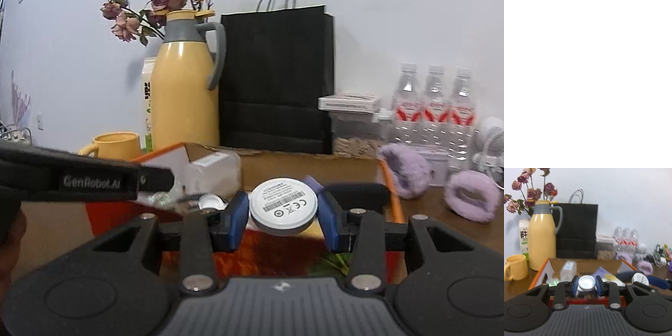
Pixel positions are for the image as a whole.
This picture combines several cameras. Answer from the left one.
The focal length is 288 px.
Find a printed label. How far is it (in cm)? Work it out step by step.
Pixel: (285, 203)
Edges: (259, 211), (306, 196)
Size in the image = √((306 − 259)² + (211 − 196)²) = 49 px
Physical size ≈ 2.5 cm
Depth = focal length × physical size / size in the image = 288 × 2.5 / 49 = 14.7 cm
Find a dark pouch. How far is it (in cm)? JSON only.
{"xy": [359, 191], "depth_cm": 24.5}
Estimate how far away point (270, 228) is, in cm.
12.7
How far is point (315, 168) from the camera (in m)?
0.42
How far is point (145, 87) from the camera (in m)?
0.61
